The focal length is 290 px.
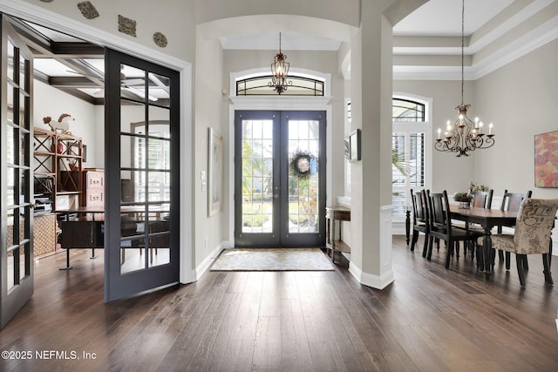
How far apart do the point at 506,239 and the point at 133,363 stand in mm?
4079

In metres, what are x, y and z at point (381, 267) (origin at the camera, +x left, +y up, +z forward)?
(-1.18, -0.93, 3.35)

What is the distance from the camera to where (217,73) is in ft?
16.1

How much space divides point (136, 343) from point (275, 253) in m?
2.95

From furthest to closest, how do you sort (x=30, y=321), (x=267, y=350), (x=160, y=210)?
(x=160, y=210), (x=30, y=321), (x=267, y=350)

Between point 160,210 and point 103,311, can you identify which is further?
point 160,210

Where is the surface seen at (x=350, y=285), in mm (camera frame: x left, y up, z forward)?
(-831, -1162, 3404)

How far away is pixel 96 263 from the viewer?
431 cm

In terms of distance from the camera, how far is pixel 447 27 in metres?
5.43

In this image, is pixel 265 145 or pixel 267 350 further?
pixel 265 145

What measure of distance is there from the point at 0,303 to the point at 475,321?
12.8 ft

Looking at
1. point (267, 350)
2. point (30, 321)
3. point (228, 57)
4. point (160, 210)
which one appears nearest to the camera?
point (267, 350)

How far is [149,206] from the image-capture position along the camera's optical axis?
10.4 ft

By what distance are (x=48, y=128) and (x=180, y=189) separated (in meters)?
4.08

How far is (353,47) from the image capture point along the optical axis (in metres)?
3.74

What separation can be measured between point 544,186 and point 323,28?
14.9ft

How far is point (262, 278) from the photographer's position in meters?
3.66

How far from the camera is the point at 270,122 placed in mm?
5445

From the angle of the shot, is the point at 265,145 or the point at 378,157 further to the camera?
the point at 265,145

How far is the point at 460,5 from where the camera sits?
4730mm

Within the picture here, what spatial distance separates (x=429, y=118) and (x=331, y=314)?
5420 millimetres

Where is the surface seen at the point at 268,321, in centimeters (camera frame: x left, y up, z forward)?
(9, -116, 251)

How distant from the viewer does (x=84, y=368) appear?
1.85 meters
